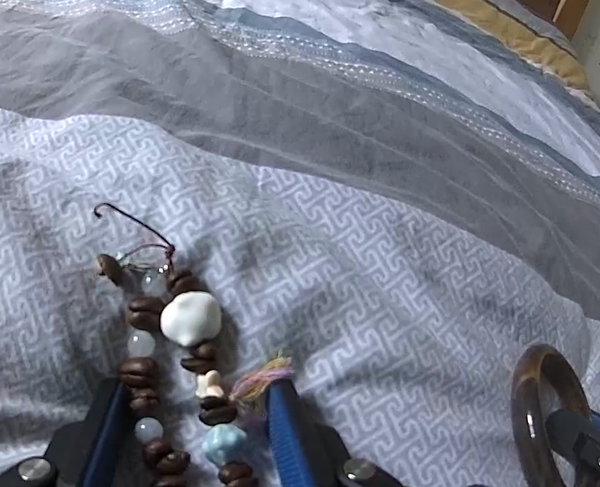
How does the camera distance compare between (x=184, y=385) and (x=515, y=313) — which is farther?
(x=515, y=313)

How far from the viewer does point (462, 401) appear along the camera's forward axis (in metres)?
0.12

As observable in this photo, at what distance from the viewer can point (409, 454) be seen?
105 mm

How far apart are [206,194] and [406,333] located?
0.08 meters

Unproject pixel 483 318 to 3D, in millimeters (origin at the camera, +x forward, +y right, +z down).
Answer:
(153, 74, 27)

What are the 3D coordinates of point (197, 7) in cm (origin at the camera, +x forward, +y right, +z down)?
(31.0, -7.4, -20.2)

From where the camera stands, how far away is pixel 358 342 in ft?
0.40

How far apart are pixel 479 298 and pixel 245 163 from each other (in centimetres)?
10.8

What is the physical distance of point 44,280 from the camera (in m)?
0.10

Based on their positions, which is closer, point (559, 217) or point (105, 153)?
point (105, 153)

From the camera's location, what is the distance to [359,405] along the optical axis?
110 millimetres

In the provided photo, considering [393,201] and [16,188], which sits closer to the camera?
[16,188]

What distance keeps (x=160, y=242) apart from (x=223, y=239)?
0.065 ft

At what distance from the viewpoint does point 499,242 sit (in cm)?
19.1

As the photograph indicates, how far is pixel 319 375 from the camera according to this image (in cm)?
11.2

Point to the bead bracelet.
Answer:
(184, 407)

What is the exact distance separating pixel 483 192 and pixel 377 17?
0.40m

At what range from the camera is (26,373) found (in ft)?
0.27
